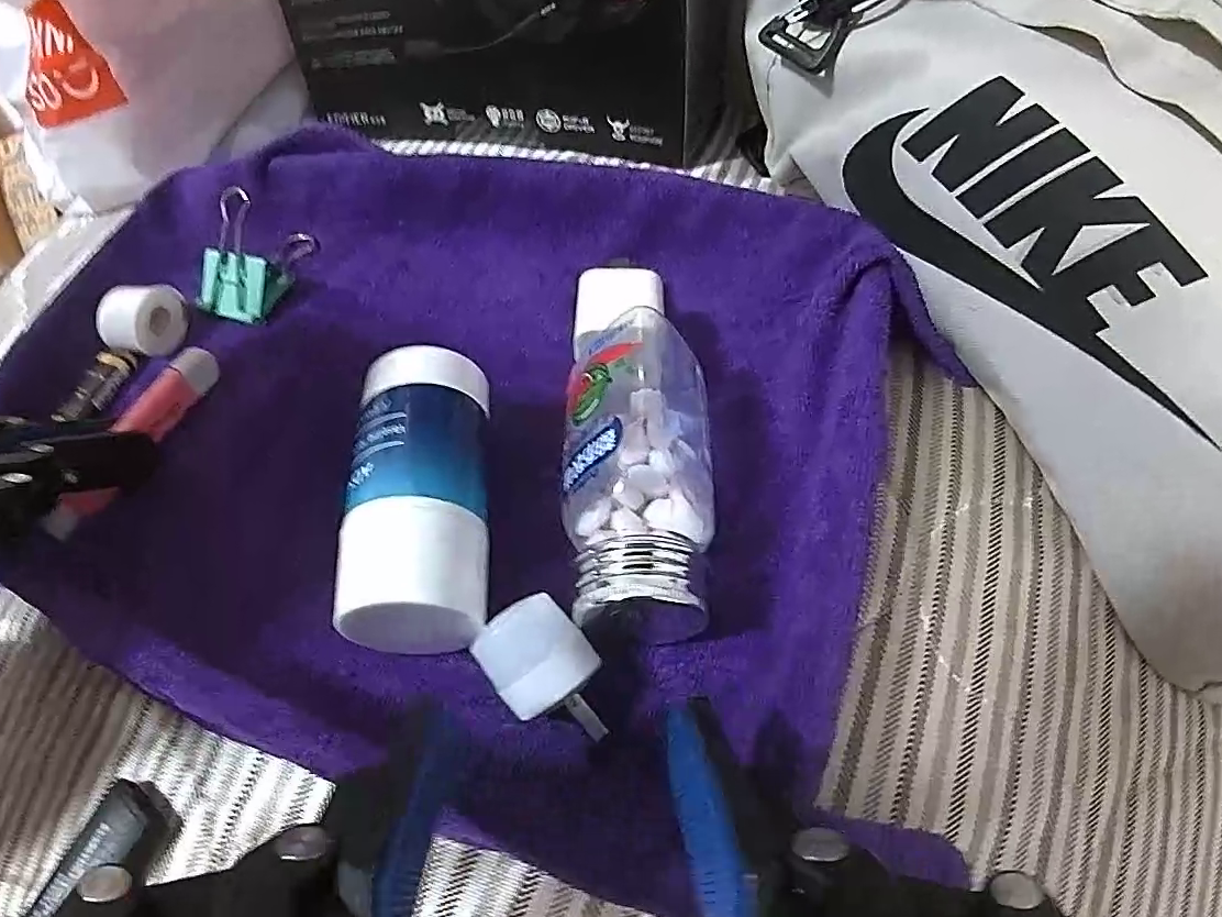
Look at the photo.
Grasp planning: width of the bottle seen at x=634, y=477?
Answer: about 3.6 centimetres
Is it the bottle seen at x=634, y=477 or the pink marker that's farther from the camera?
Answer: the pink marker
